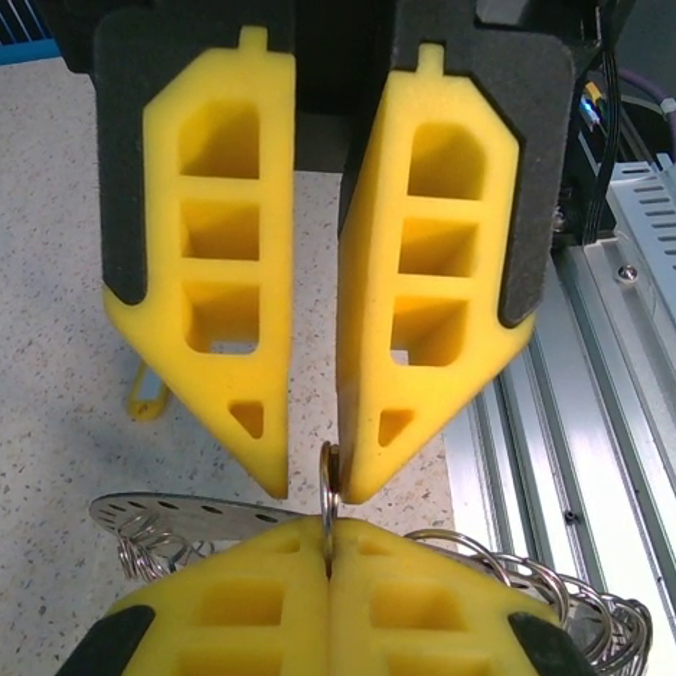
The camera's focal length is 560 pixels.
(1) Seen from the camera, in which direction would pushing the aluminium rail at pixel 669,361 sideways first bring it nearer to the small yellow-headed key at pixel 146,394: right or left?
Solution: left
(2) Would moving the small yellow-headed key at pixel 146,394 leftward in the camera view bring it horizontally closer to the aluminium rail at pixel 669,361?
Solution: no
